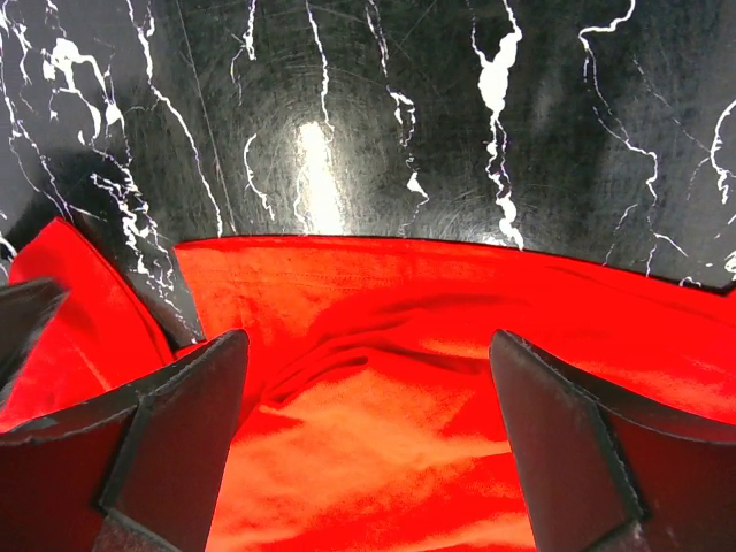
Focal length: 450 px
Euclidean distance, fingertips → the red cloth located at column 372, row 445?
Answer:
4.3 inches
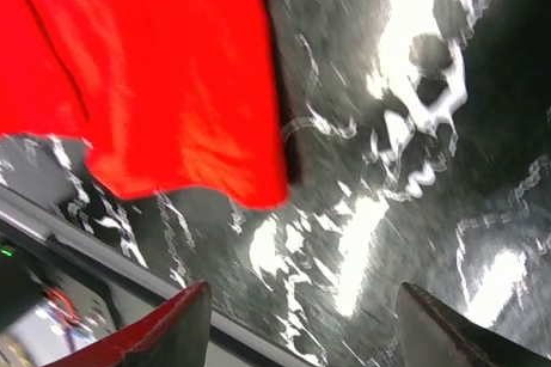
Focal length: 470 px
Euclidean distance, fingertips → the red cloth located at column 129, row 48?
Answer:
3.9 inches
